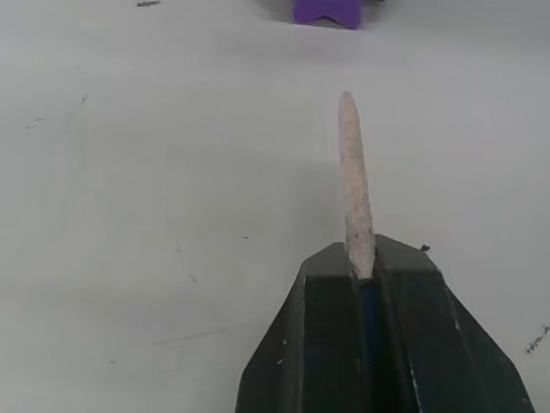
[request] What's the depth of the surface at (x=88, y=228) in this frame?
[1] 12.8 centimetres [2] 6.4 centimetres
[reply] [1]
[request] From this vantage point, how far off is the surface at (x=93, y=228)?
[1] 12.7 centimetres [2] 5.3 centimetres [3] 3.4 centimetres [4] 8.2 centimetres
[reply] [1]
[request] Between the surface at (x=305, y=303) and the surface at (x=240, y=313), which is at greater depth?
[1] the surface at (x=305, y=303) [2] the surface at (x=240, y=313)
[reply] [2]
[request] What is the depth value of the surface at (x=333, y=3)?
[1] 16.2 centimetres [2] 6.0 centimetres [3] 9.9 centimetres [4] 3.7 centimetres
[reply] [1]
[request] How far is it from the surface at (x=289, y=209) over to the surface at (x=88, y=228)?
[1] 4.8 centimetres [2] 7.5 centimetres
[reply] [1]
